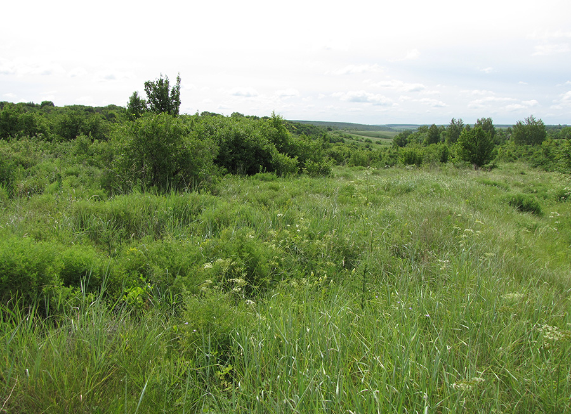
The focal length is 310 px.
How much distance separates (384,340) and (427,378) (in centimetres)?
31

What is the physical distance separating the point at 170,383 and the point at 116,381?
1.05ft

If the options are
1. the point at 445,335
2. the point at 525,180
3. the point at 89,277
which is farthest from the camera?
the point at 525,180

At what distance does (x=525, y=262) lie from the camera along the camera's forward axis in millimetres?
3996

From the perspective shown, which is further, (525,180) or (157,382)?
(525,180)

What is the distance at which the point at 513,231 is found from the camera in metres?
5.23

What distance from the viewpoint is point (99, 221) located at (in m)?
4.30

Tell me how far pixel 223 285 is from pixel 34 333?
60.2 inches

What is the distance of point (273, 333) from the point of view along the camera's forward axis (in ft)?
7.32

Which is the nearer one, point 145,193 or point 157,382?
point 157,382

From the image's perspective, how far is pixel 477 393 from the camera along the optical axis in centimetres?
174

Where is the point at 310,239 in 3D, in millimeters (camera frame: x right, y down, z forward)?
(368, 484, 4484)

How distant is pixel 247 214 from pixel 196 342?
9.87ft

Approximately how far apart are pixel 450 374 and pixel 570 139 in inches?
1119

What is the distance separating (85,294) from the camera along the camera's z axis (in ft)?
8.53

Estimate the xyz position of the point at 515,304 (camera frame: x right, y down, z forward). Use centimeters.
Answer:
(186, 79, 246)

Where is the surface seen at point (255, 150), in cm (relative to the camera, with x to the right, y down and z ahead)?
(-116, -222, 1201)

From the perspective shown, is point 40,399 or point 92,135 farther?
point 92,135

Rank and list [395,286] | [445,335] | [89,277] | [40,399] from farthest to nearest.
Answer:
1. [395,286]
2. [89,277]
3. [445,335]
4. [40,399]

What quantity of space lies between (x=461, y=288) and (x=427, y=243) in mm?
1556

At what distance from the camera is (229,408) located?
168 cm

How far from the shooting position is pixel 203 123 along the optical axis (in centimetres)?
1280

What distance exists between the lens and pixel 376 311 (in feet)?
8.82
